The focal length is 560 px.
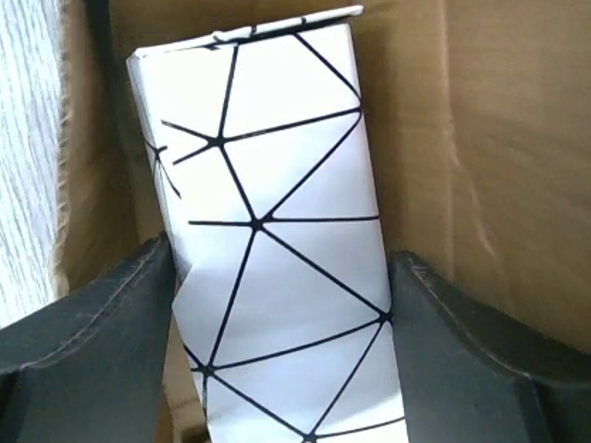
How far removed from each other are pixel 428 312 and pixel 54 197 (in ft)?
0.42

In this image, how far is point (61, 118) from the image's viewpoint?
16.9 centimetres

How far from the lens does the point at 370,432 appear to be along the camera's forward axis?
0.475 feet

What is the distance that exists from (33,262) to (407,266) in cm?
12.2

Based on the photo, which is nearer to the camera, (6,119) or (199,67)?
(199,67)

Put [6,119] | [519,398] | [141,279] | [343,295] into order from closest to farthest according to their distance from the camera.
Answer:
[519,398] → [141,279] → [343,295] → [6,119]

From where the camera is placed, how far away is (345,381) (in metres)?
0.14

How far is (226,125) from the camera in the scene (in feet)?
0.40

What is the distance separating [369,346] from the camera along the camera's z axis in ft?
0.46

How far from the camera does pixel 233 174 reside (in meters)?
0.12

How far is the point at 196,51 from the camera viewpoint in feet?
0.39

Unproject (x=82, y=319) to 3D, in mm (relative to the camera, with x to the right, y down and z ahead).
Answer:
(-35, 16, 92)

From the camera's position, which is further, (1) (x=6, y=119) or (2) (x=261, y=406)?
(1) (x=6, y=119)

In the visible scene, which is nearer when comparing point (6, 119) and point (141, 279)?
point (141, 279)

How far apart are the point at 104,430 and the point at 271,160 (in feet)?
0.21

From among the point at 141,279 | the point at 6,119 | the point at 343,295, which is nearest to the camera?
the point at 141,279

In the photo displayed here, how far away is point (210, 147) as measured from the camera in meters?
0.12

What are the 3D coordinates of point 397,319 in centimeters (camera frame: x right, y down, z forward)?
(2.3, 2.2, 12.9)

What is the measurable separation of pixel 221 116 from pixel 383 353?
0.07 metres

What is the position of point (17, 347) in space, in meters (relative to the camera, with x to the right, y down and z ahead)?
(-0.039, 0.018, 0.078)

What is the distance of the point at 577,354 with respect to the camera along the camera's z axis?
0.255 feet

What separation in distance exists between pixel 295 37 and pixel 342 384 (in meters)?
0.08

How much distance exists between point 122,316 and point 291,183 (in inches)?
1.92
